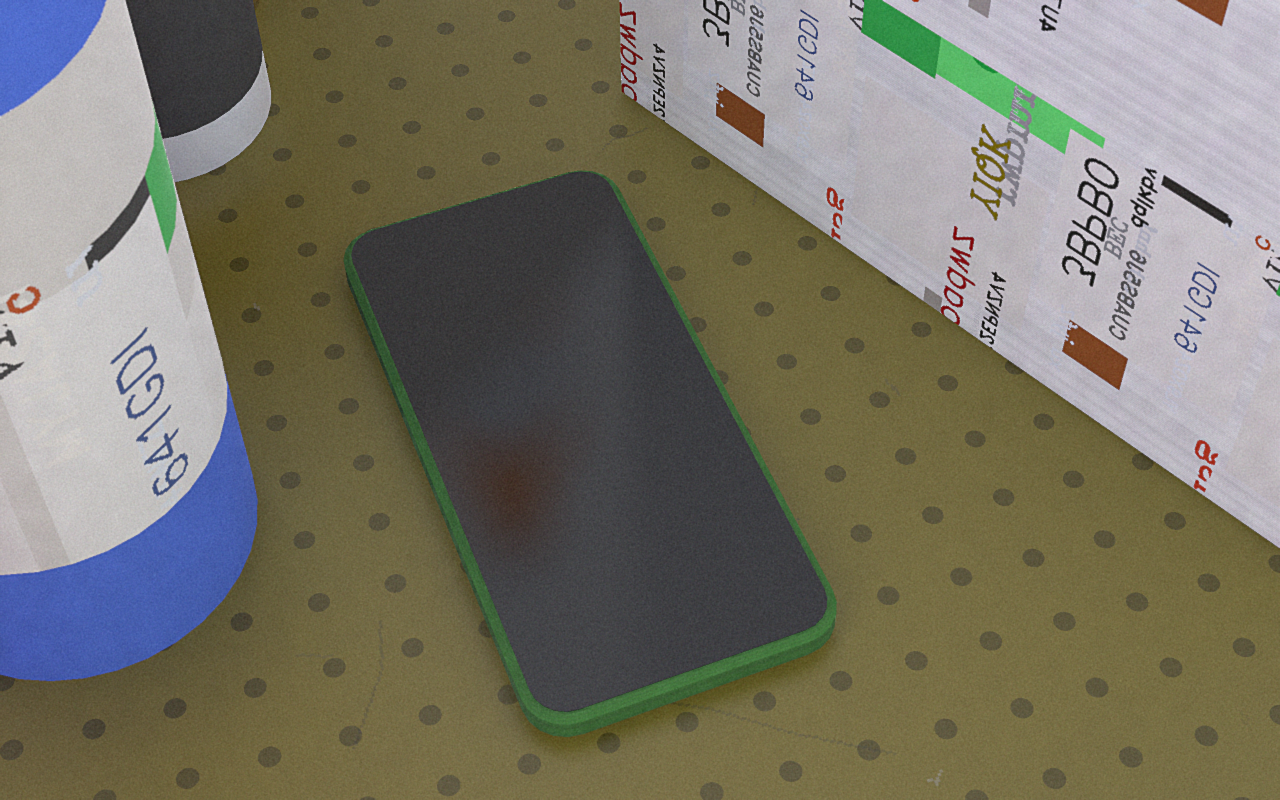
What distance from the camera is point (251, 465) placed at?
18.02 inches

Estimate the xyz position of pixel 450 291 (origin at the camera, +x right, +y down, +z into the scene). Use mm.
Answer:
(-43, -25, 477)

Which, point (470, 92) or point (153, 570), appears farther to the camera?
point (470, 92)

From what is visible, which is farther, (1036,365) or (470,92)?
(470,92)

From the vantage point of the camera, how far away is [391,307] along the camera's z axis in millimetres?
474

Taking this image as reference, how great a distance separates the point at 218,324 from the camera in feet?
1.583

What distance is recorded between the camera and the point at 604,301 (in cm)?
47.5

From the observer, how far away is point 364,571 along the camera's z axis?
1.446 ft

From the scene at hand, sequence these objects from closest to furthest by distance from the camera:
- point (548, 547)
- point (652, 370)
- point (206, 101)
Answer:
point (548, 547) < point (652, 370) < point (206, 101)

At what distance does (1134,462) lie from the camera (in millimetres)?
456

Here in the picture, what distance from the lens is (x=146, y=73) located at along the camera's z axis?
481mm

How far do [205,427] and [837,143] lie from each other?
0.522ft

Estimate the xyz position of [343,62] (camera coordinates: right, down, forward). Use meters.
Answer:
(-0.076, -0.087, 0.535)

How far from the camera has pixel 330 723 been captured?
419mm

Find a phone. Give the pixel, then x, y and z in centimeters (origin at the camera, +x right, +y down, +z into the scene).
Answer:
(585,454), at (-1.2, 1.2, 44.9)

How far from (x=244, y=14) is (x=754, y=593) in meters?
0.189

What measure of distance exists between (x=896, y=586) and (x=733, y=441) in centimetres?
4.7

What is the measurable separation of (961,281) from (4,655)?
0.220m
